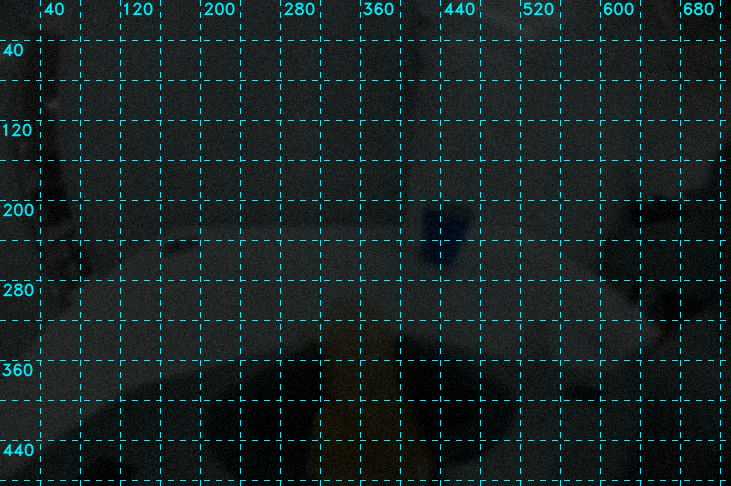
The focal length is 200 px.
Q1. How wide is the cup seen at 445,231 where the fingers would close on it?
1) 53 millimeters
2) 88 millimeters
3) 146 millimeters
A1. 1

